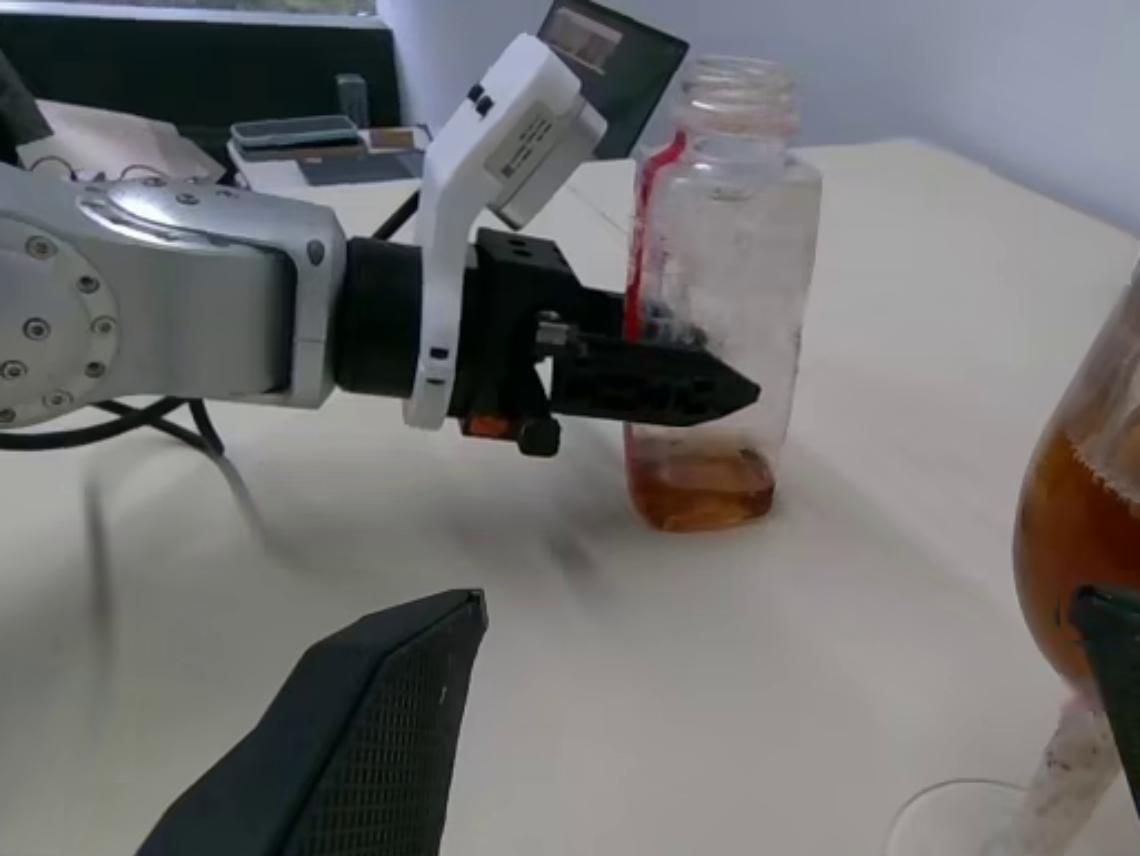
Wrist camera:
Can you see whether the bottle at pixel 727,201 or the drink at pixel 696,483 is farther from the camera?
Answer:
drink
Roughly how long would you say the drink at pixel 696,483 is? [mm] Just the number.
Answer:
57
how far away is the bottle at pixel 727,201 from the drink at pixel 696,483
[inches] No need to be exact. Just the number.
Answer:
4
